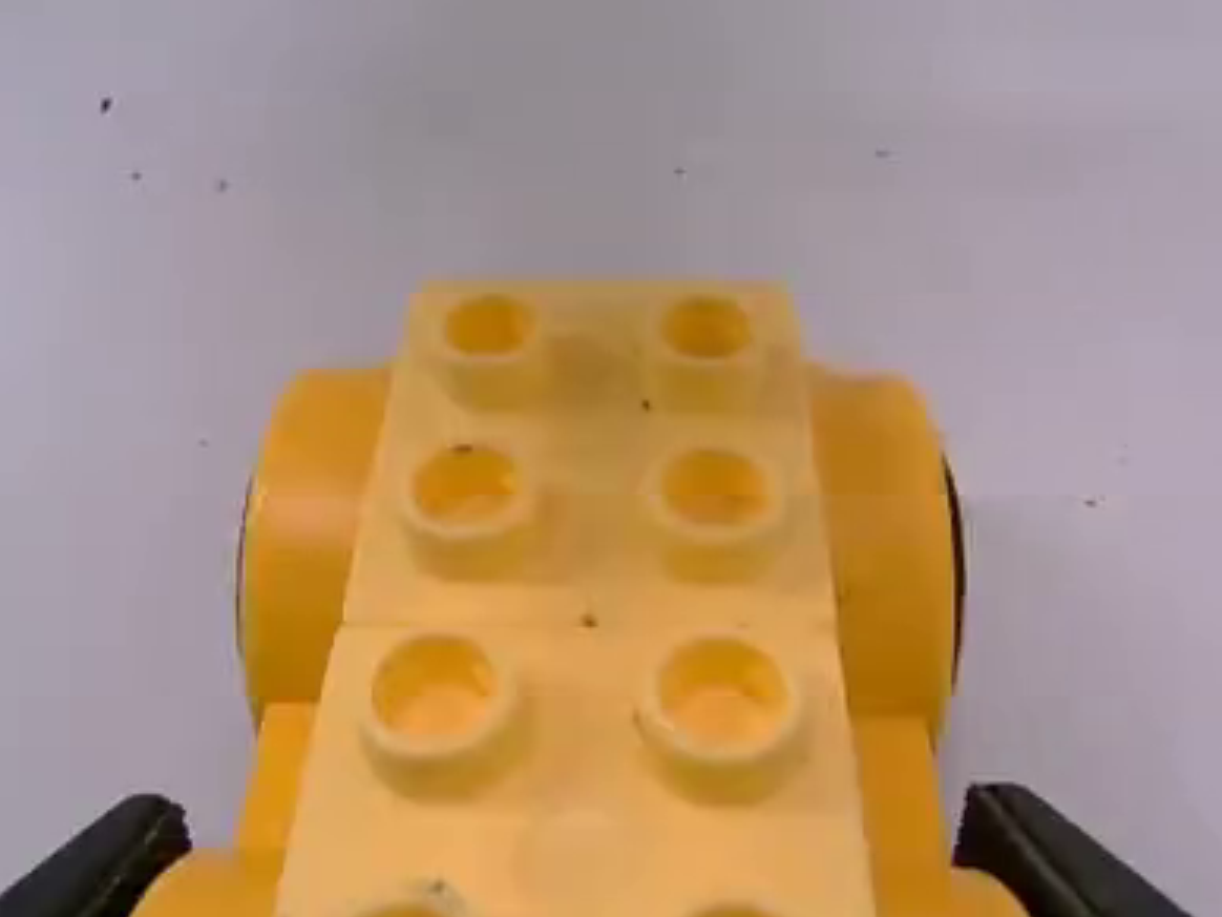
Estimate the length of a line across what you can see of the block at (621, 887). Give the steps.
Actual size ≈ 3.0 cm
Endpoints: (281, 887), (867, 887)
Apparent size = 867 - 281 = 586 px
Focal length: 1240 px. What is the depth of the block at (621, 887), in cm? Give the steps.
Depth = focal length * actual size / apparent size = 1240 * 3.0 / 586 = 6.3 cm
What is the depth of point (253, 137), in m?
0.198
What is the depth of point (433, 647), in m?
0.074
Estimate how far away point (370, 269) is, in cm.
17.2
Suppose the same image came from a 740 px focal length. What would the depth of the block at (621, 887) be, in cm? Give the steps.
Depth = focal length * actual size / apparent size = 740 * 3.0 / 586 = 3.8 cm
